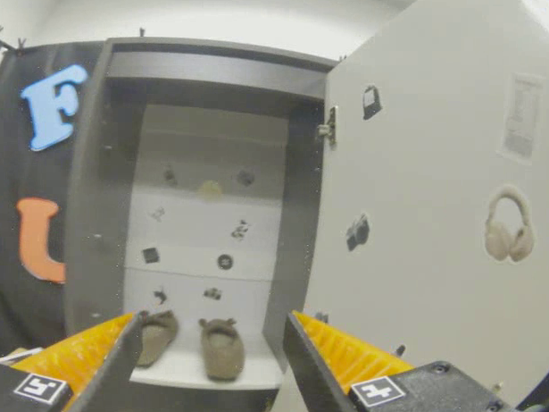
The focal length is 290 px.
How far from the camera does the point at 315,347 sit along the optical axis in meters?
0.116

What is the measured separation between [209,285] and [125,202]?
0.291m

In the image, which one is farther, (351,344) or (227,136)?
(227,136)

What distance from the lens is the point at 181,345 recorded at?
20.48 inches

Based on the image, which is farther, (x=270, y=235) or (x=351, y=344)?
(x=270, y=235)

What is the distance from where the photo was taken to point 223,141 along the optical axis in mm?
651

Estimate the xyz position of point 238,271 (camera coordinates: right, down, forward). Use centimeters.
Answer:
(-7.9, 17.3, 64.9)

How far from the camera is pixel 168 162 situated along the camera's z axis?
24.34 inches

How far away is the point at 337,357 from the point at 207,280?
570mm

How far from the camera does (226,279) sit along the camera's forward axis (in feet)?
2.106

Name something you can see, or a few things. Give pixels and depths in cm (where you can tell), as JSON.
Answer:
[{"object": "open shoe cabinet", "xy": [203, 237], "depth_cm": 63.3}, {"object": "open door", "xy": [436, 237]}]

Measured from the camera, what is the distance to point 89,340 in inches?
3.82

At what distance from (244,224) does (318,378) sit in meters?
0.571

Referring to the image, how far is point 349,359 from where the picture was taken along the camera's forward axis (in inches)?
4.00

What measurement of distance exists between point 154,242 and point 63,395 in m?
0.594

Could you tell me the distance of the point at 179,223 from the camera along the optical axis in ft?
2.037

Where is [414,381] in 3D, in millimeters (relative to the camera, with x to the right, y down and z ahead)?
(53, 66, 70)
